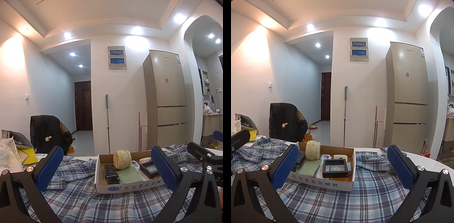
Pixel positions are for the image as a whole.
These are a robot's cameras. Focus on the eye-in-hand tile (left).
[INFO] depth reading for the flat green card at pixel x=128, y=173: 30 centimeters.
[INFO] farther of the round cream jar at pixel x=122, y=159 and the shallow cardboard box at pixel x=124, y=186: The round cream jar.
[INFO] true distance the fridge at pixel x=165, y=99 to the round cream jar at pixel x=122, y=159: 121 centimeters.
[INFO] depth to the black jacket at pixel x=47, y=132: 127 centimeters.
